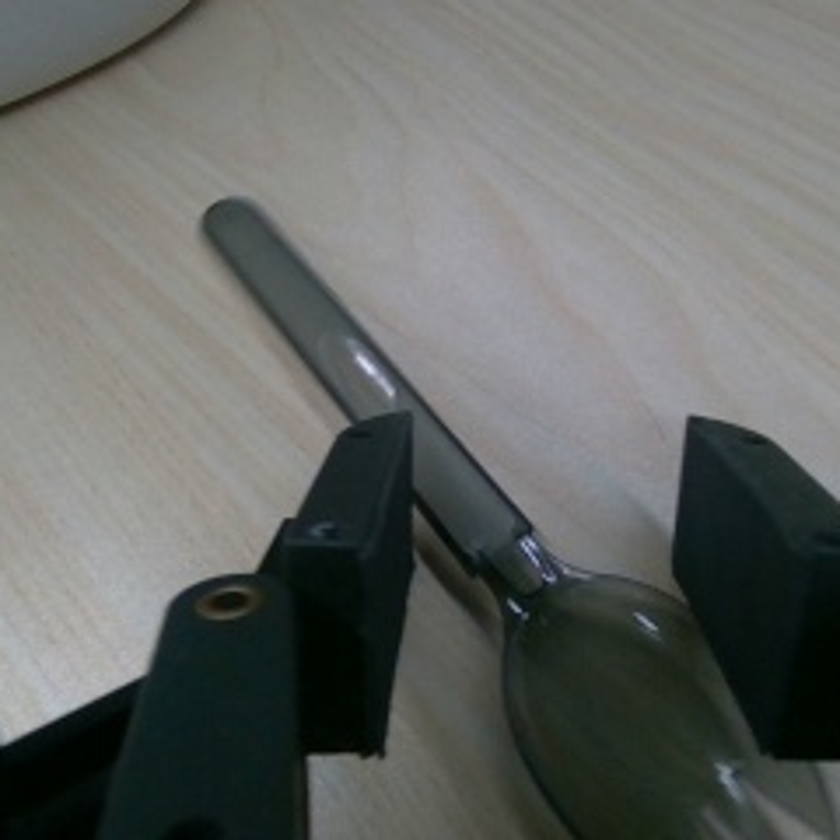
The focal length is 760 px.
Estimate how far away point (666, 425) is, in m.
0.121
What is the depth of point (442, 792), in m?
0.097
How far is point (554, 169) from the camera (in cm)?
14.6
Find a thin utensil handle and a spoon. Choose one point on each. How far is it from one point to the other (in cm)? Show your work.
Thin utensil handle: pixel (474, 516), depth ≈ 10.9 cm
Spoon: pixel (645, 761), depth ≈ 7.7 cm
Gap in the image plane ≈ 2.7 cm
Depth gap = 10.9 − 7.7 = 3.2 cm
Straight-line distance = √(gap in the image plane² + depth gap²) = √(2.7² + 3.2²) = 4.2 cm
